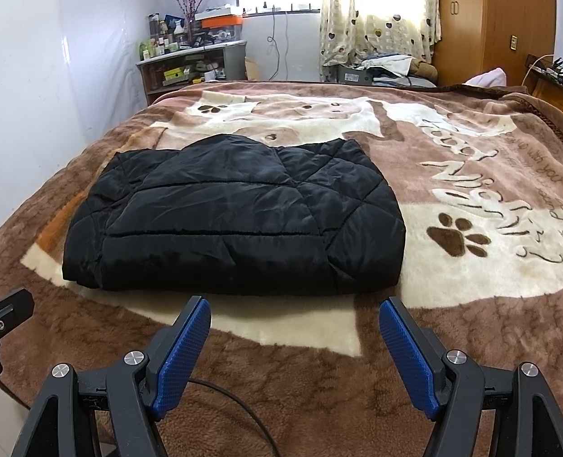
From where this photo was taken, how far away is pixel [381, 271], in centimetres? about 29.1 centimetres
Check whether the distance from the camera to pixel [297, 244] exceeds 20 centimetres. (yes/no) yes
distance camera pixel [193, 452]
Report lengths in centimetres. about 19.4 centimetres
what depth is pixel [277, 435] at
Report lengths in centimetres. about 21.0 centimetres
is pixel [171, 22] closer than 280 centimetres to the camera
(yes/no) yes
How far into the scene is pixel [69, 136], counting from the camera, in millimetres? about 1192 millimetres
